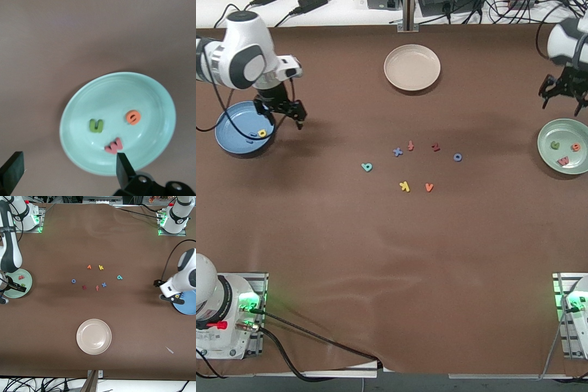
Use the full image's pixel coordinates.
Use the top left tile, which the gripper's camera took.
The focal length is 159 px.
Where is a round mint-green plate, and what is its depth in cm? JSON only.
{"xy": [154, 94], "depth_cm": 26.4}
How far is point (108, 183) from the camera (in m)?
0.34
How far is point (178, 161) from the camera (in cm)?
33.5
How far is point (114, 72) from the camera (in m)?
0.26
